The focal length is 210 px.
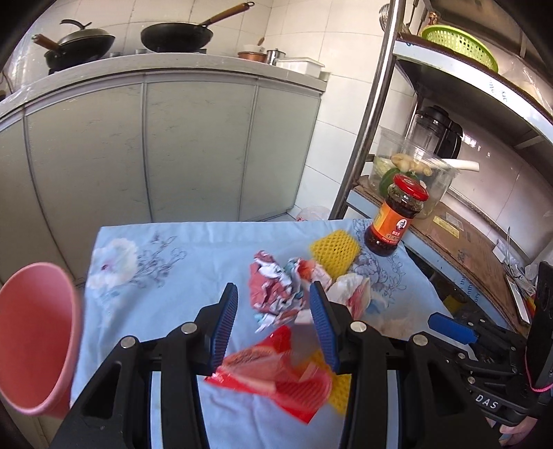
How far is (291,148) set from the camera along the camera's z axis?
37.17 inches

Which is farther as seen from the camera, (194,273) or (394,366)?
(194,273)

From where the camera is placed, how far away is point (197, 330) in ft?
0.241

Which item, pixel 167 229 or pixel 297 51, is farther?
pixel 297 51

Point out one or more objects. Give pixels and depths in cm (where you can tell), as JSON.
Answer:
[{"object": "red-lidded sauce jar", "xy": [394, 221], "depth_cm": 30.0}, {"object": "blue-clothed worktop", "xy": [145, 287], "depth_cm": 20.8}, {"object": "yellow foam net", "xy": [334, 250]}, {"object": "crumpled printed wrapper", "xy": [277, 290], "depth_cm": 18.5}, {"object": "red plastic wrapper", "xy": [273, 376], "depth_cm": 13.1}, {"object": "pink bin", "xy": [38, 338]}]

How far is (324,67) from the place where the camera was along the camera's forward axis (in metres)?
0.713

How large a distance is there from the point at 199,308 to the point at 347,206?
434mm

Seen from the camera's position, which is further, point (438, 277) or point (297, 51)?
point (297, 51)

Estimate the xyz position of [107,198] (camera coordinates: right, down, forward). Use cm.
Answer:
(-53.4, -11.3, 51.9)

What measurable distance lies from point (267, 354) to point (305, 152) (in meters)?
1.015

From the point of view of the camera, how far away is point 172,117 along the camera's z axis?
526 mm

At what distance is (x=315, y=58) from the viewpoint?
0.775 meters

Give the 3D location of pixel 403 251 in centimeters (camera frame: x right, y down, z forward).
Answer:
(24.4, 3.4, 35.4)

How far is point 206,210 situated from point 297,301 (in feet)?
2.394

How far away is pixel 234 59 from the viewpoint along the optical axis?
50.7cm

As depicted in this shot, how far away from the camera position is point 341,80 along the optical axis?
0.742 meters

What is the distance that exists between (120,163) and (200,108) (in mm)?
308

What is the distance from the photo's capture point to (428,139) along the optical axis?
1.541 ft
